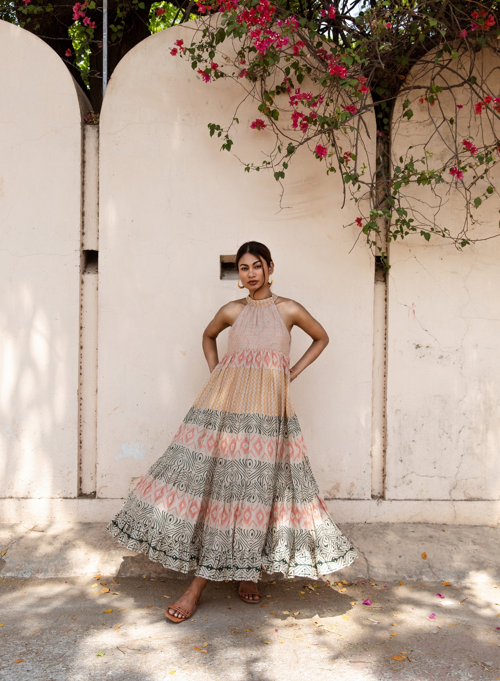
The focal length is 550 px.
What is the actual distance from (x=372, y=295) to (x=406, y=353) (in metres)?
0.45

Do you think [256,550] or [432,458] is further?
[432,458]

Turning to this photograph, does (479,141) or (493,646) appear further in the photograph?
(479,141)

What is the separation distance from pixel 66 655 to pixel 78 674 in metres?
0.17

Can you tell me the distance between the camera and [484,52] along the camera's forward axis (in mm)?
3639

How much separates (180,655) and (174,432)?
1444mm

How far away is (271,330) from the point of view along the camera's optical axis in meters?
2.95

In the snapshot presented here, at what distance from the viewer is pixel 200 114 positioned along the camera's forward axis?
11.9 ft

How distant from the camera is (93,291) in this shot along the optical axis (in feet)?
11.9

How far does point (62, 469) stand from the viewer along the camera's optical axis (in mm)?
3582

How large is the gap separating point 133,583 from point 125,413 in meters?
1.02

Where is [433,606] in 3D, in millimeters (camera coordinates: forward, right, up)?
(2967, 986, -1429)

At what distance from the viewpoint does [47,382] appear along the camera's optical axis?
3594 millimetres

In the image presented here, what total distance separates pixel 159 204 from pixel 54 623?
2460 mm

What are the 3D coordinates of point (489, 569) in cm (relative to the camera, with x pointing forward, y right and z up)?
(331, 144, -138)

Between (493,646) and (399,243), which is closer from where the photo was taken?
(493,646)

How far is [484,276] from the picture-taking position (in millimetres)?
3719

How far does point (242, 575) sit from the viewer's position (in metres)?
2.68

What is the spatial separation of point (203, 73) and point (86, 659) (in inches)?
127

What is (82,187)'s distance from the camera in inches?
143

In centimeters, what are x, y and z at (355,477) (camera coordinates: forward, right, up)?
(363, 70, -91)
